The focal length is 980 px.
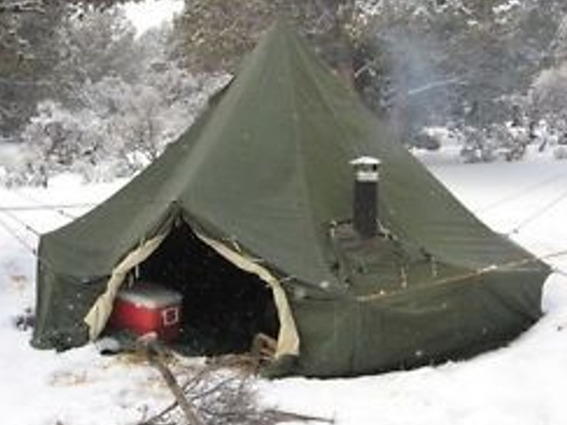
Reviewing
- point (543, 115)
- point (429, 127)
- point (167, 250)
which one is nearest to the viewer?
point (167, 250)

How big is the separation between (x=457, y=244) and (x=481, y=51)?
11862 mm

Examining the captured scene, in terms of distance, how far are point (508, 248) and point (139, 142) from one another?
19.1 meters

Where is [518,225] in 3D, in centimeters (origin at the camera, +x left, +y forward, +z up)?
(-316, 1319, -17)

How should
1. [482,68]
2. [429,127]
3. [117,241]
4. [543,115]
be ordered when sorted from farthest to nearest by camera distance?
[543,115] → [429,127] → [482,68] → [117,241]

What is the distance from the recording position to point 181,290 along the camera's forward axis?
32.5ft

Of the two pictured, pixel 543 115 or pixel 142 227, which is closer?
pixel 142 227

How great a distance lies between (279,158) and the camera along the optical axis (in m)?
8.16

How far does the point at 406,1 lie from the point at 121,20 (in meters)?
27.1

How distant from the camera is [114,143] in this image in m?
27.7

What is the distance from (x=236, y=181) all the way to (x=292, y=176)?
1.52 feet

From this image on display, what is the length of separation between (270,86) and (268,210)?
4.40 feet

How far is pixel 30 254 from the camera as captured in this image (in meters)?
11.2

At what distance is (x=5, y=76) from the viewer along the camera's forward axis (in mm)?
12841

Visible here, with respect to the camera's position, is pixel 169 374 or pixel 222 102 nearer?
pixel 169 374

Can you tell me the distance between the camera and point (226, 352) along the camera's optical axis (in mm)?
8048

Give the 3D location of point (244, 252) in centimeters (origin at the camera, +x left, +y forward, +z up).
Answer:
(30, 736, -30)

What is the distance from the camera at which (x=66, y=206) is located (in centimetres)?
1475

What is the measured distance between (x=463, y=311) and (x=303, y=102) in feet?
7.45

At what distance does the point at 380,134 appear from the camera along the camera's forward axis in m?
9.10

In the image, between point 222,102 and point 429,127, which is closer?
point 222,102

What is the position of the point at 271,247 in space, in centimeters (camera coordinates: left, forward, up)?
(9, 742, -27)

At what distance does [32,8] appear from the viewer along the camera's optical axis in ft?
34.0
